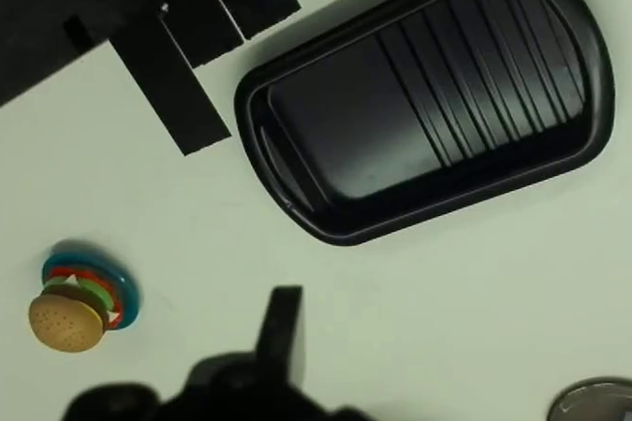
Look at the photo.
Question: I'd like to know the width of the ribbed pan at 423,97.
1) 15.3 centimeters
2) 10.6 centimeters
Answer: 1)

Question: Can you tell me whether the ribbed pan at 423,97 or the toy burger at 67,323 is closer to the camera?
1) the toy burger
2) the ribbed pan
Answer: 2)

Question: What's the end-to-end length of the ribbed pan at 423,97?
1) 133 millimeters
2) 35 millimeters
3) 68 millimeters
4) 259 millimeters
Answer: 4)

